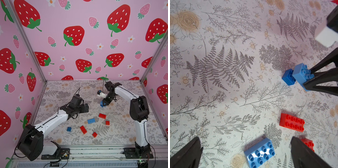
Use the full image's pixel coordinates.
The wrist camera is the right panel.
> how far from the dark blue small brick at column 288, row 77 are the gripper tips right now
Measure in centimetres.
It's 21 centimetres.
> Forward gap along the tool axis between gripper tips and the loose long blue brick at column 259, row 152, in centimetres?
5 centimetres along the approach axis.
> Compute the x-y correction (end-effector frame, no approach) needed to point the gripper at the loose long blue brick at column 259, row 152. Measure in centimetres.
That's 3 centimetres right and 11 centimetres down.
